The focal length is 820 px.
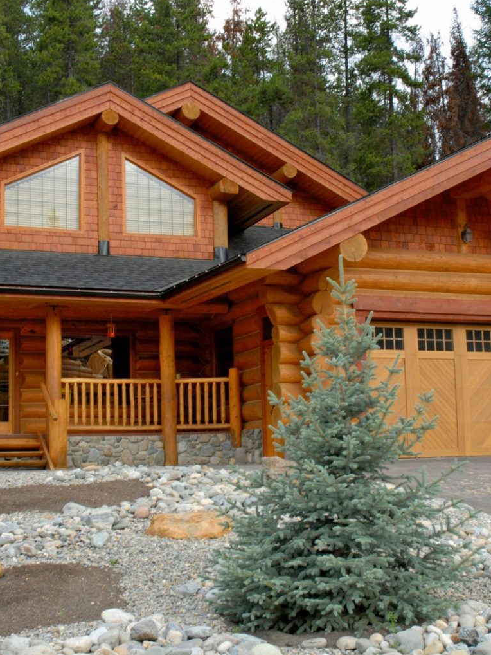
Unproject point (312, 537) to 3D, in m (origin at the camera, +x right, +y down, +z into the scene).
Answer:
(0.42, 1.33, 5.21)

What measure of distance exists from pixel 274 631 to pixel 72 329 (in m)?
10.6

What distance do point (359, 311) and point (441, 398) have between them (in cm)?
197

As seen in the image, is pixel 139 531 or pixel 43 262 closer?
pixel 139 531

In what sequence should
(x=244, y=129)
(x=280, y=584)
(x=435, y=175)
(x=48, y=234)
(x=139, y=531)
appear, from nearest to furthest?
(x=280, y=584) < (x=139, y=531) < (x=435, y=175) < (x=48, y=234) < (x=244, y=129)

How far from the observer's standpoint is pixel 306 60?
33.7 metres

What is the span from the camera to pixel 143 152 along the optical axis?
51.1 ft

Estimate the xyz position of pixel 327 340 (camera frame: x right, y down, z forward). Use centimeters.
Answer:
(54, 9, 541)

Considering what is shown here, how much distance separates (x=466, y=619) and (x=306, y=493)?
1282 millimetres

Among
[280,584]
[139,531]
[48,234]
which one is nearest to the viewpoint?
[280,584]

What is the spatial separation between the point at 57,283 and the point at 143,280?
1.56 m

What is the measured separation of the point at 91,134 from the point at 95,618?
1131cm

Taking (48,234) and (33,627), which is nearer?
(33,627)

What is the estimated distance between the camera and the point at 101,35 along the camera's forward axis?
40469mm

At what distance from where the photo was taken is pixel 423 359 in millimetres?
12656

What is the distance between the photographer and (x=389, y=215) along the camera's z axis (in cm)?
1174

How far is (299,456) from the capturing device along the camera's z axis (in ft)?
17.3

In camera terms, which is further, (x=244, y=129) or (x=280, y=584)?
(x=244, y=129)

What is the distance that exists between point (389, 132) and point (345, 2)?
8638 mm

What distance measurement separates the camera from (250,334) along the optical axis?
1370cm

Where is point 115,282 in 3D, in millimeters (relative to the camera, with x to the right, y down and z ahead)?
(-2083, -715, 13188)

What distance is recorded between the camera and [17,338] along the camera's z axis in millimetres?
14789

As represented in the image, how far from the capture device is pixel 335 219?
11.3 m
